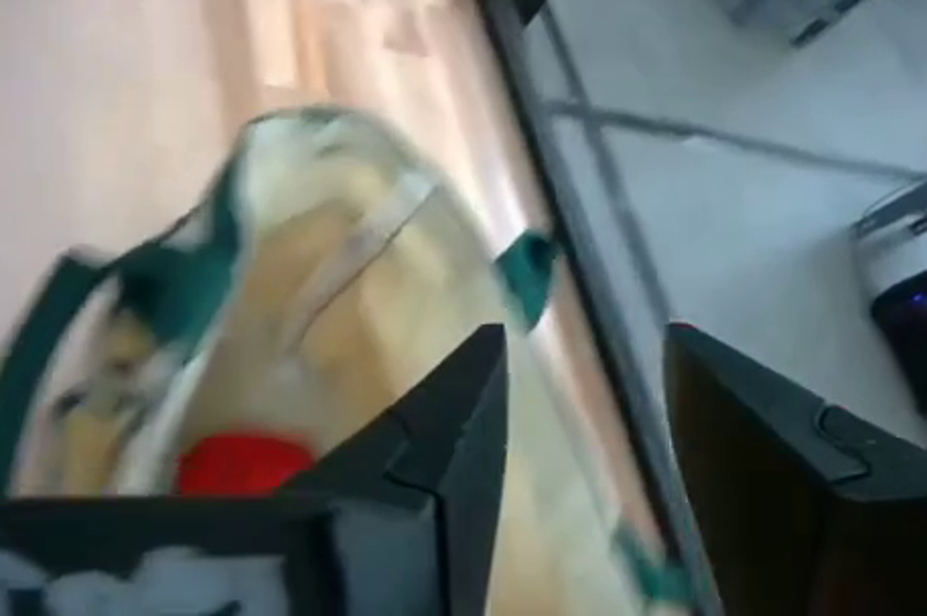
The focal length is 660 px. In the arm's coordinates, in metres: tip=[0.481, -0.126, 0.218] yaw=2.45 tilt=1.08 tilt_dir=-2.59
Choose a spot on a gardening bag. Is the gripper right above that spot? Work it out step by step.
Gardening bag: pixel (327, 321)
Where the gripper would land: (275, 574)
Gap right in the image ≈ -0.012 m, ignoring height (the point only appears right of the landing spot because of the viewpoint)
Gap up in the image ≈ 0.086 m
Image right, in the arm's axes = (cos(yaw), sin(yaw)) = (cos(2.45), sin(2.45)) = (-0.770, 0.638)
Image up, in the arm's axes = (-sin(yaw), cos(yaw)) = (-0.638, -0.770)
Move = gap right * image right + gap up * image up = -0.012 * (-0.770, 0.638) + 0.086 * (-0.638, -0.770) = (-0.046, -0.074) m
New position = tip + move = (0.481, -0.126) + (-0.046, -0.074) = (0.435, -0.200) m
Distance to move = sqrt((-0.046)^2 + (-0.074)^2) = 0.087 m
Lined up (within 0.02 m)? 0.087 >= 0.02, so no
